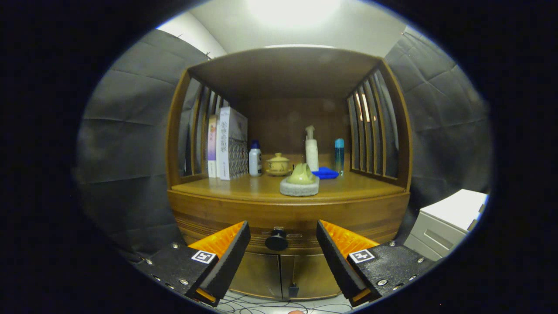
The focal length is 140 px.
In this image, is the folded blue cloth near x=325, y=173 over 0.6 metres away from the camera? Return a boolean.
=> False
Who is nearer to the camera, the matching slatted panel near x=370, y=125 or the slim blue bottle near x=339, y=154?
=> The matching slatted panel.
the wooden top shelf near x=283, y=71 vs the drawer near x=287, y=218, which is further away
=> The wooden top shelf.
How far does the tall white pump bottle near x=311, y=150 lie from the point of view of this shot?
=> 0.483 metres.
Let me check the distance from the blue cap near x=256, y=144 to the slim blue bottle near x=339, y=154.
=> 0.286 metres.
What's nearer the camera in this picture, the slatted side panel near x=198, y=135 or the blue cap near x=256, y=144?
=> The slatted side panel.
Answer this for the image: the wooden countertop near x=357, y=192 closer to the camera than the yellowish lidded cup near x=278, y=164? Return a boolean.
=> True
